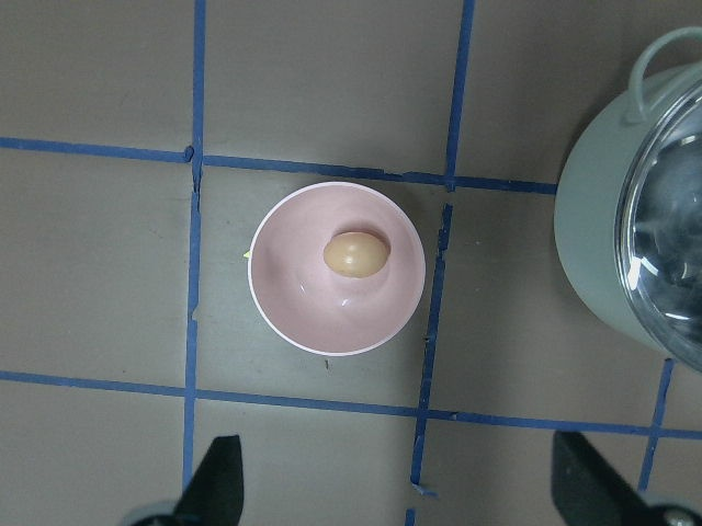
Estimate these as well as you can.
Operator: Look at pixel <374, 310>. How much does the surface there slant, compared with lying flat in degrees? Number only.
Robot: 64
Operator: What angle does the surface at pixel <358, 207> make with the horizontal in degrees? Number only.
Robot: 54
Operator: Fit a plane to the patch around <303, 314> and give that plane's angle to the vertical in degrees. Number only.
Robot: 20
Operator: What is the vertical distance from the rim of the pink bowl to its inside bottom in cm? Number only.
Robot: 6.4
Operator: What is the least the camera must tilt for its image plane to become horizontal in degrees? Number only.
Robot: 12
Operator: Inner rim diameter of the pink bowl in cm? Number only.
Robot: 13.9
